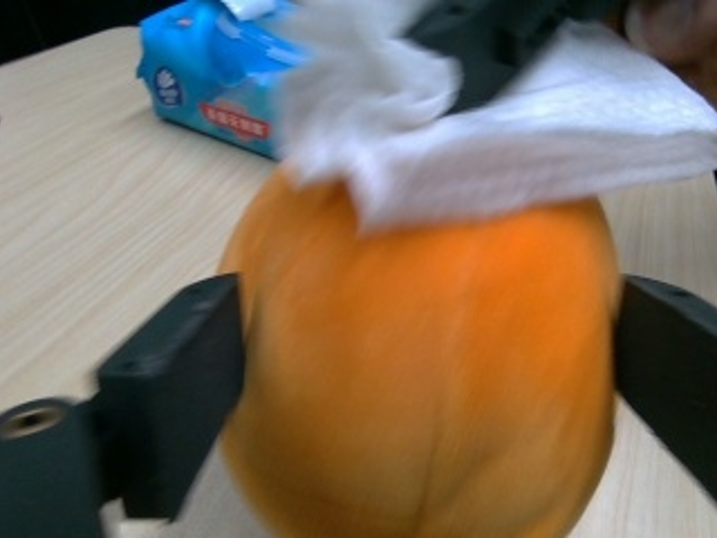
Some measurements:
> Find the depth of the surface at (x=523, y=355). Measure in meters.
0.071 meters.
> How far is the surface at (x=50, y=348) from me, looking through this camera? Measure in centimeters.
21.5 centimeters.
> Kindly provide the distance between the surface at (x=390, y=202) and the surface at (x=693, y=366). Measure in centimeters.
5.3 centimeters.
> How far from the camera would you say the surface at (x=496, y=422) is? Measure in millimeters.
71 millimeters.
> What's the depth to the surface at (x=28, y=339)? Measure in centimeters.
21.8 centimeters.
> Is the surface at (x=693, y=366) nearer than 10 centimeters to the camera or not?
Yes.
